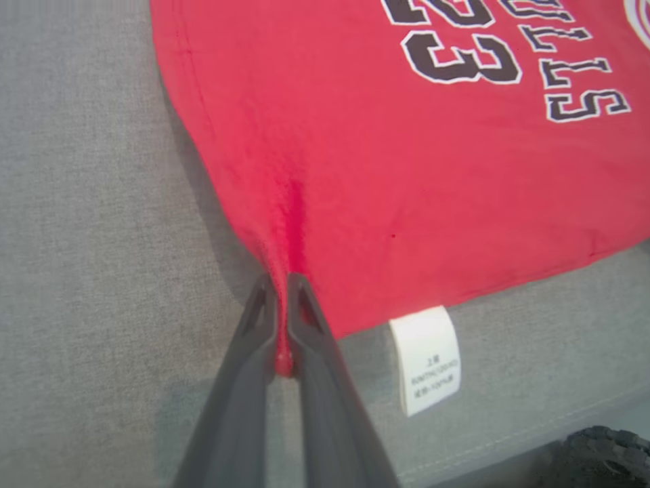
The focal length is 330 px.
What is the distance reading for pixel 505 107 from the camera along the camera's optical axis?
0.20m

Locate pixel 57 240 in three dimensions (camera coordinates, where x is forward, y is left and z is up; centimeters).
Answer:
(13.1, 11.5, 0.1)

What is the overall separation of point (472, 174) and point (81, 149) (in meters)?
0.19

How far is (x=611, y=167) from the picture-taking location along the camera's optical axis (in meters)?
0.21

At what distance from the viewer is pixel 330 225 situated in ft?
0.47

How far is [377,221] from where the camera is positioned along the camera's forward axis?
153 mm

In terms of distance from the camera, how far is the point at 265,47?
16.8 centimetres

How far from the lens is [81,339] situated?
0.13 meters

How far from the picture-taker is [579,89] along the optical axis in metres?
0.22

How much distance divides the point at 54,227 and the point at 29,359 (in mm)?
55

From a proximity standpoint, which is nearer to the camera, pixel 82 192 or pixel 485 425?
pixel 82 192

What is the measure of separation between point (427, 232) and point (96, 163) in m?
0.16

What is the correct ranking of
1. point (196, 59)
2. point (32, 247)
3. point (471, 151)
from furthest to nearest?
1. point (471, 151)
2. point (196, 59)
3. point (32, 247)

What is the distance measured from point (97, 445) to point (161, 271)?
7.2 centimetres

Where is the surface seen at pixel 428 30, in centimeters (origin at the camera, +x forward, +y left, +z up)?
(20.8, -6.4, 13.1)

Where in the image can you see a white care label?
(427, 359)

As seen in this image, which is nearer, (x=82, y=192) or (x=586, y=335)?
(x=82, y=192)

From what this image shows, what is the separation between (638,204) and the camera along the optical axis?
0.21 m
